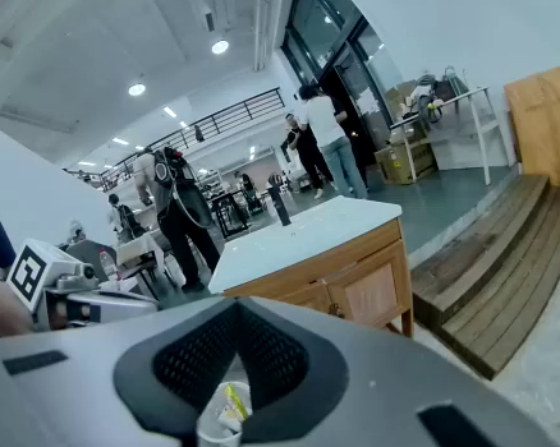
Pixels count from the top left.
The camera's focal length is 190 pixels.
- The cabinet seen at column 358, row 280 and the surface at column 242, row 318: which one is nearer to the camera? Reply in plain English.
- Looks like the surface at column 242, row 318.
- The surface at column 371, row 249 and the surface at column 260, row 351: which one is nearer to the camera? Reply in plain English.
- Looks like the surface at column 260, row 351.
- The surface at column 358, row 111 and the surface at column 379, row 78: which one is nearer to the camera? Reply in plain English.
- Looks like the surface at column 379, row 78.
